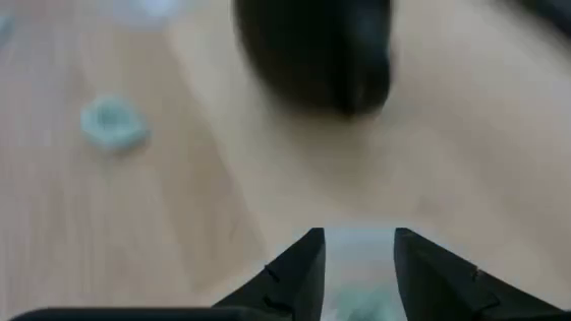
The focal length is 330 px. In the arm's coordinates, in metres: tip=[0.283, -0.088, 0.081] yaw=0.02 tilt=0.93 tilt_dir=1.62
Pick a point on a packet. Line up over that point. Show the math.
Packet: pixel (361, 317)
Going straight down, the gripper lands at: (351, 303)
Gap right in the picture ~ 0.006 m
Gap up in the picture ~ -0.008 m
Picture right, in the arm's axes = (cos(yaw), sin(yaw)) = (cos(0.02), sin(0.02)) = (1.000, 0.020)
Picture up, in the arm's axes = (-sin(yaw), cos(yaw)) = (-0.020, 1.000)
Move = gap right * picture right + gap up * picture up = 0.006 * (1.000, 0.020) + (-0.008) * (-0.020, 1.000) = (0.006, -0.008) m
New position = tip + move = (0.283, -0.088) + (0.006, -0.008) = (0.289, -0.096) m
Distance to move = sqrt(0.006**2 + (-0.008)**2) = 0.010 m
Lined up to begin with (within 0.02 m)? 0.010 < 0.02, so yes
